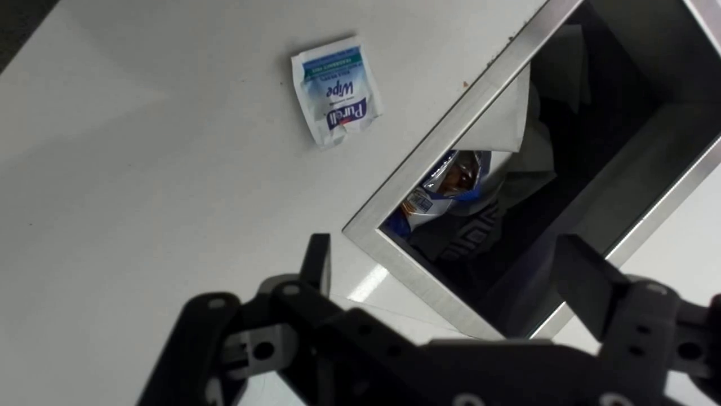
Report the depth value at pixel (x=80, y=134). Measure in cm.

23.8 cm.

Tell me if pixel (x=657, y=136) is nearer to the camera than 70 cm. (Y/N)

Y.

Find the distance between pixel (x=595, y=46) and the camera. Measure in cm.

47.5 cm.

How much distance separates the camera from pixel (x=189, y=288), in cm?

27.0 cm.

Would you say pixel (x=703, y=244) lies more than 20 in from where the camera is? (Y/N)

N.

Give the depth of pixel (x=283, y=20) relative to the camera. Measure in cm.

24.1 cm.

